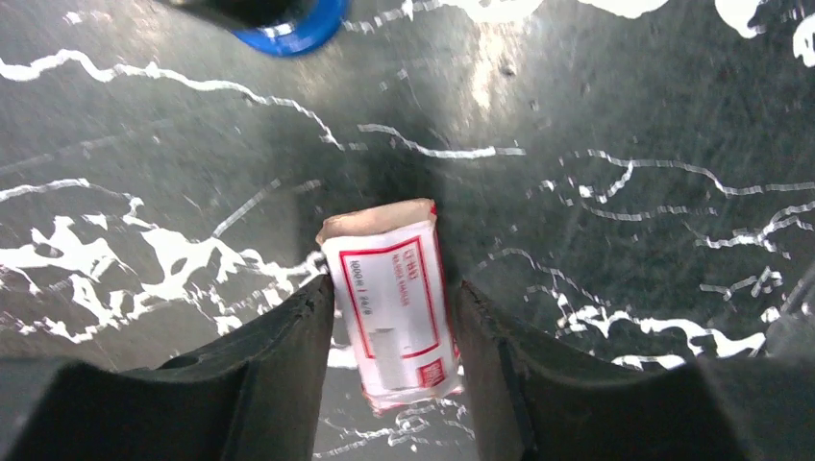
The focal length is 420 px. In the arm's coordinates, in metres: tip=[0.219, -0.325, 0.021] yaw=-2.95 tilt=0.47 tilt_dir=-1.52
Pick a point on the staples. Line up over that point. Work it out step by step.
Staples: pixel (391, 298)
Going straight down, the gripper lands at: (393, 283)
Error right in the picture ≈ -0.002 m
Error up in the picture ≈ 0.006 m (as if seen from straight overhead; perspective puts the point's pixel below the landing spot)
Picture right, in the arm's axes = (cos(yaw), sin(yaw)) = (cos(-2.95), sin(-2.95)) = (-0.982, -0.190)
Picture up, in the arm's axes = (-sin(yaw), cos(yaw)) = (0.190, -0.982)
Move = error right × picture right + error up × picture up = -0.002 × (-0.982, -0.190) + 0.006 × (0.190, -0.982) = (0.003, -0.006) m
New position = tip + move = (0.219, -0.325) + (0.003, -0.006) = (0.222, -0.331) m
Length of the move = √(0.003² + (-0.006)²) = 0.007 m
Lined up already (within 0.02 m)? 0.007 < 0.02, so yes
